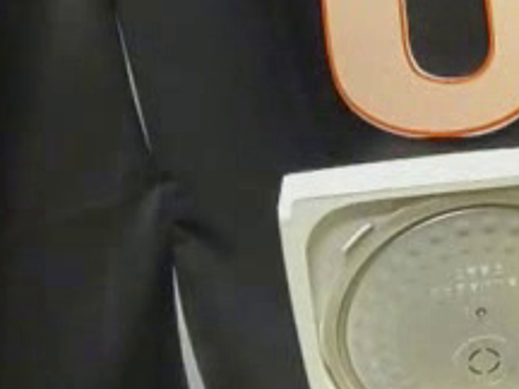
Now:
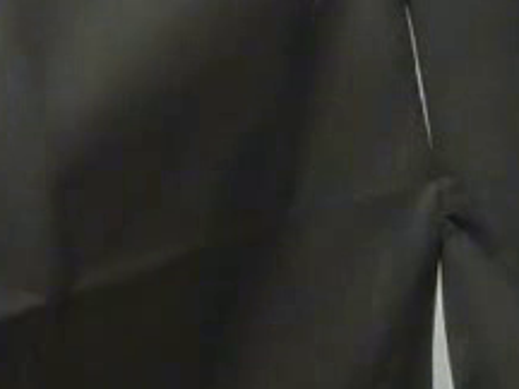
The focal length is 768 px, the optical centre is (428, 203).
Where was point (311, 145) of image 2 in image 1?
[14, 165]
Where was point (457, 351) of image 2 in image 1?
[207, 361]
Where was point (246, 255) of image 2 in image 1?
out of view
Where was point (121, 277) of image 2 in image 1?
out of view
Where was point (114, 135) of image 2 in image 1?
out of view
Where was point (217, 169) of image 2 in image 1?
out of view
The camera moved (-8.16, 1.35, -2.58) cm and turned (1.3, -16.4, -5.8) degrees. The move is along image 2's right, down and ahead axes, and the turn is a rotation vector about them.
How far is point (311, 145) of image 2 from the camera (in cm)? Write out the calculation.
In image 1: (14, 165)
Lens distortion: too large to triangulate
Depth by eye ~ 90.3 cm
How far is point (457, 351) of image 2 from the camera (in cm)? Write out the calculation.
In image 1: (207, 361)
Lens distortion: too large to triangulate
Depth by eye ~ 115.9 cm
